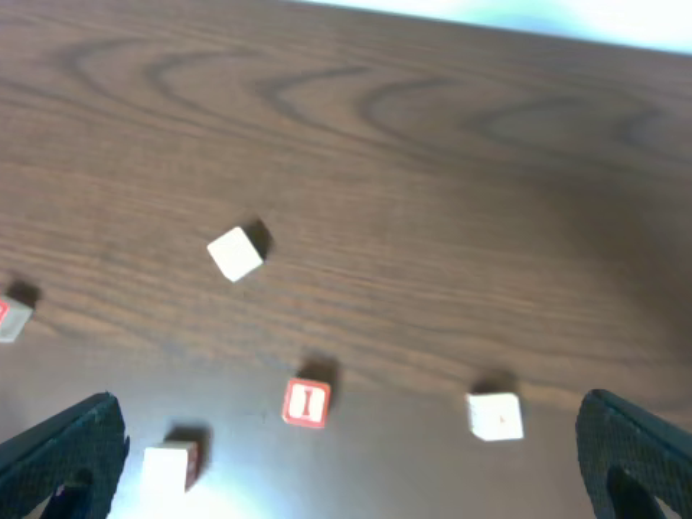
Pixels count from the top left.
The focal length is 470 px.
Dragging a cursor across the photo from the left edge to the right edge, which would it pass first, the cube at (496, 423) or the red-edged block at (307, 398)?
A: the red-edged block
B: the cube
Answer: A
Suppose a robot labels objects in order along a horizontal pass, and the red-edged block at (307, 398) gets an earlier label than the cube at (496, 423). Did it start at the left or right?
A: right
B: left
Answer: B
